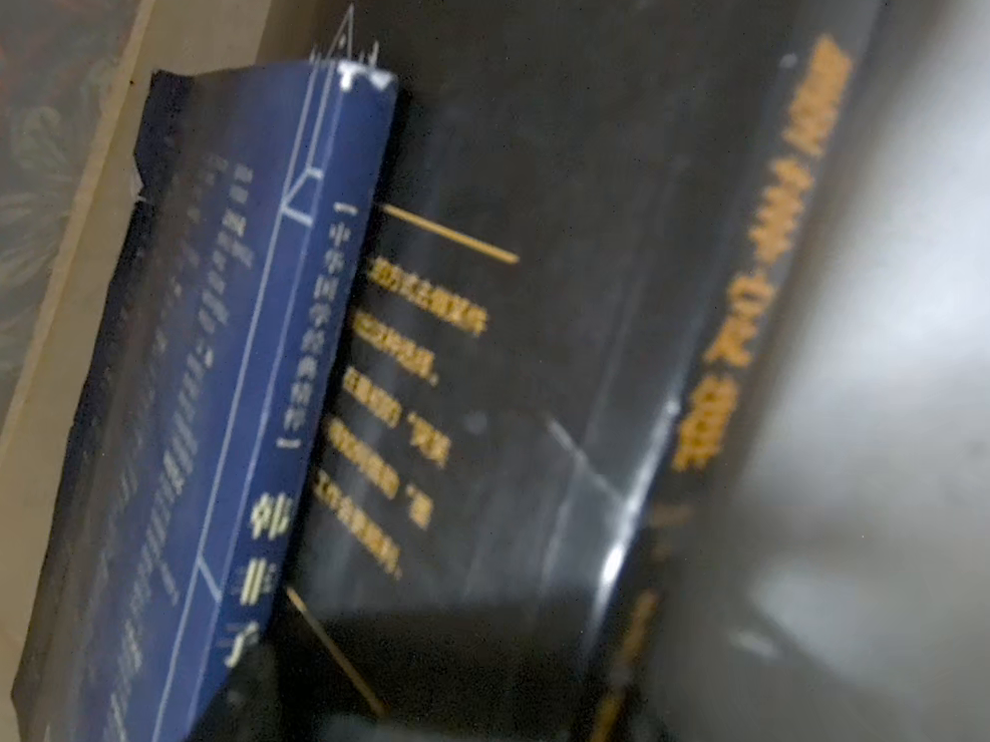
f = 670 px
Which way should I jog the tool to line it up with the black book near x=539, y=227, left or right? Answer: right
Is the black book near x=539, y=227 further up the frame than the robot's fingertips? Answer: yes
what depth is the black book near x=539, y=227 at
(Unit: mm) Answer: 65 millimeters
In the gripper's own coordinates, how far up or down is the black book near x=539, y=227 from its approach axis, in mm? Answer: up by 64 millimeters
